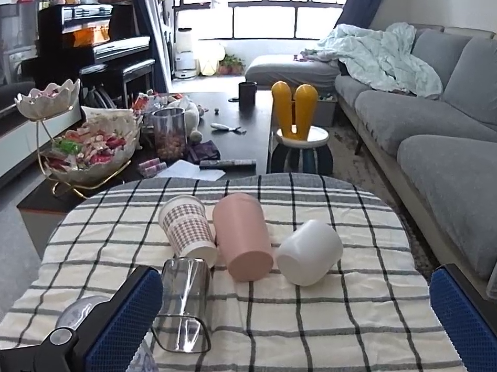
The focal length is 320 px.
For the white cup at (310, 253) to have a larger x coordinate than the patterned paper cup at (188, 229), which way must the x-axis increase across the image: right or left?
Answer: right
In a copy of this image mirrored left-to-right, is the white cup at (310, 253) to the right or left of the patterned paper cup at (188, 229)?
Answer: left
